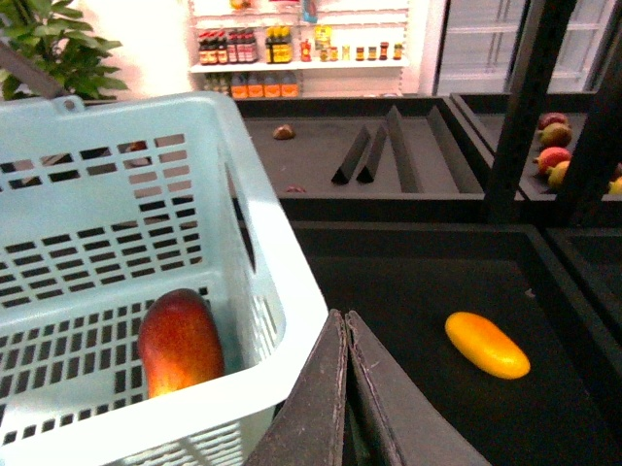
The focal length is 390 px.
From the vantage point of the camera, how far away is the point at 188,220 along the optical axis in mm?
397

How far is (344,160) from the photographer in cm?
108.6

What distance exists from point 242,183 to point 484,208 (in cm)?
66.5

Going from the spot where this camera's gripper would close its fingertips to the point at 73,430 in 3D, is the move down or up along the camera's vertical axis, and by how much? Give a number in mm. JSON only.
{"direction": "down", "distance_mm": 42}

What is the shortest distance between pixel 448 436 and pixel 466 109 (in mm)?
1359

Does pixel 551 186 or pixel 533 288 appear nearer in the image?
pixel 533 288

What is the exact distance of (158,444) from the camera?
123 mm

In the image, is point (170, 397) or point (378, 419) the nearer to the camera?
point (378, 419)

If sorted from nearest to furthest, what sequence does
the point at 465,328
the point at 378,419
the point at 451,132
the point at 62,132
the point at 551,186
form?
the point at 378,419 → the point at 62,132 → the point at 465,328 → the point at 551,186 → the point at 451,132

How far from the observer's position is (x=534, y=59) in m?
0.591

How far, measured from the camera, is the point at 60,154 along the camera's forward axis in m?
0.329

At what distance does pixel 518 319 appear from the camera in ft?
2.112

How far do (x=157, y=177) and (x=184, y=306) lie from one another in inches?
4.88

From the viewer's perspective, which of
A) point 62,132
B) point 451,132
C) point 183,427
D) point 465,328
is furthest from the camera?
point 451,132

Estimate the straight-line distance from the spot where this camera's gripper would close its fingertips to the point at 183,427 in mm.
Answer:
70

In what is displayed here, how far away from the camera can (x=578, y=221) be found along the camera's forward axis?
73.6 cm

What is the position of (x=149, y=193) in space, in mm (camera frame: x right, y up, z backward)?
(-160, 44, -382)

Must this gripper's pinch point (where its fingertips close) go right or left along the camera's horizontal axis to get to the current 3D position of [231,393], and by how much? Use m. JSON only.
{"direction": "left", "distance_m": 0.036}

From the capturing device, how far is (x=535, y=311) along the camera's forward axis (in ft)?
2.159

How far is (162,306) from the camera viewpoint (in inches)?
13.32

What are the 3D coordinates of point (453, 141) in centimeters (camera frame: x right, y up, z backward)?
(42.9, 29.1, -116.2)

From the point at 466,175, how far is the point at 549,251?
1.225 ft

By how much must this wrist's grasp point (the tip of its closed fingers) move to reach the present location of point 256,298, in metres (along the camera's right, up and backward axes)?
(-0.042, -0.016, -0.142)

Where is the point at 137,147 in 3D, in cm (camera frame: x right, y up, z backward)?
(-16.9, 8.8, -37.5)

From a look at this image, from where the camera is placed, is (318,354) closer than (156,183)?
Yes

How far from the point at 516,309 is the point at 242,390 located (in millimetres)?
653

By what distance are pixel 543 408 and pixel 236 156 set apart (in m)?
0.525
